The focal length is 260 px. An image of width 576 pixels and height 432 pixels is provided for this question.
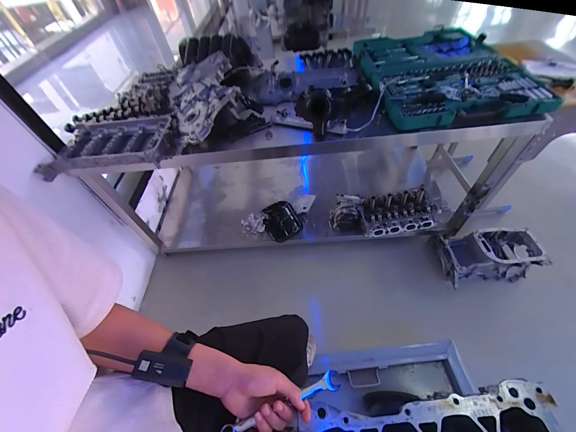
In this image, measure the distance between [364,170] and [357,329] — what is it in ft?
3.459

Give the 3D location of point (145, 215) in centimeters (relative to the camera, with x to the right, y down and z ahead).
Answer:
(-86.0, -0.1, 154.1)

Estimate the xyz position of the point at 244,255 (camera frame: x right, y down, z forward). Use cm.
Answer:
(-29.7, 26.9, 174.0)

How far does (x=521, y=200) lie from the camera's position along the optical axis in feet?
4.614

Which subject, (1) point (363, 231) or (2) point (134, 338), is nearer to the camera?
(2) point (134, 338)

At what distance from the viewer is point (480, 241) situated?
4.182 ft

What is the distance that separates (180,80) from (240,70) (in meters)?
0.292

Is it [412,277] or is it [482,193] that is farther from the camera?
[412,277]

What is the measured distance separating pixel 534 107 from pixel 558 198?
975 millimetres

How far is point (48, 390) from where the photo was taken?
0.237 m

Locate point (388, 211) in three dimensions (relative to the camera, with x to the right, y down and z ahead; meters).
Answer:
(0.539, -0.023, 1.378)

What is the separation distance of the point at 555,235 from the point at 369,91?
1.214 meters

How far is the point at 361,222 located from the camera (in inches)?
54.57

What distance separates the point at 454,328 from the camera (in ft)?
4.571

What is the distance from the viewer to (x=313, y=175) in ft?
5.662

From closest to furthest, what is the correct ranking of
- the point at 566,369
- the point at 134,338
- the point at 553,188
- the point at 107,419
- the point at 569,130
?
the point at 107,419 < the point at 134,338 < the point at 569,130 < the point at 566,369 < the point at 553,188

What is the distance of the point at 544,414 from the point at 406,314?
1220 mm

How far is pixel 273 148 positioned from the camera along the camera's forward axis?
0.957 metres

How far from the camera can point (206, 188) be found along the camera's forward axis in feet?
6.123

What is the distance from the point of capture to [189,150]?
98.9 centimetres

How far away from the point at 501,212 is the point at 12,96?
2250 mm

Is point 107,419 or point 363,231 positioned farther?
point 363,231

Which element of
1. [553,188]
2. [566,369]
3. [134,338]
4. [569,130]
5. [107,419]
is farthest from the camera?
[553,188]
